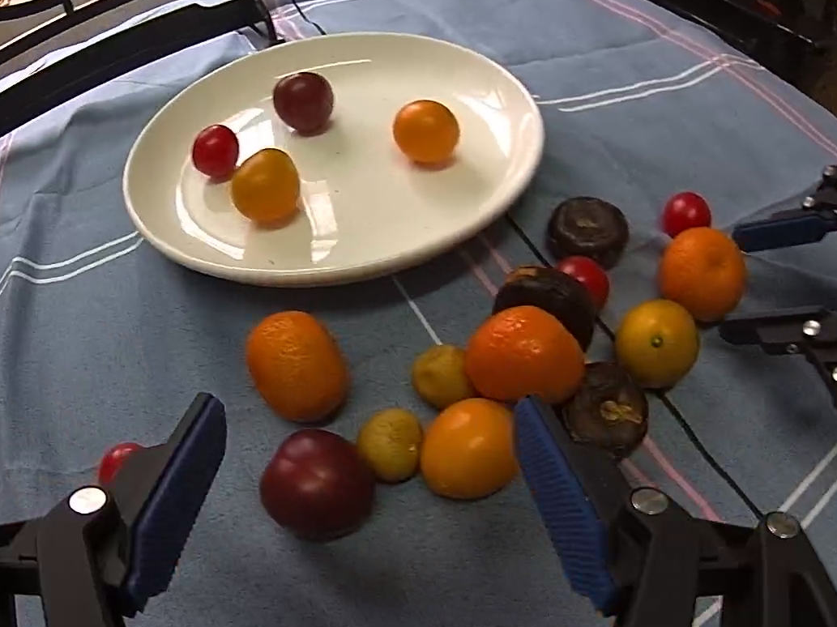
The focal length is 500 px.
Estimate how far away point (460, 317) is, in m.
0.228
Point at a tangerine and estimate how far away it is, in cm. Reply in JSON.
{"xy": [467, 450], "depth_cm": 15.9}
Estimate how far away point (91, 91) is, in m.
0.439
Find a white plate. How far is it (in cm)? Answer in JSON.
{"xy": [373, 213], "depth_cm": 27.0}
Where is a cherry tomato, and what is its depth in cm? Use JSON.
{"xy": [688, 209], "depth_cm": 22.6}
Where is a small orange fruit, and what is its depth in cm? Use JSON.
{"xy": [292, 356], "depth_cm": 18.1}
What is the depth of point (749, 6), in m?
0.694
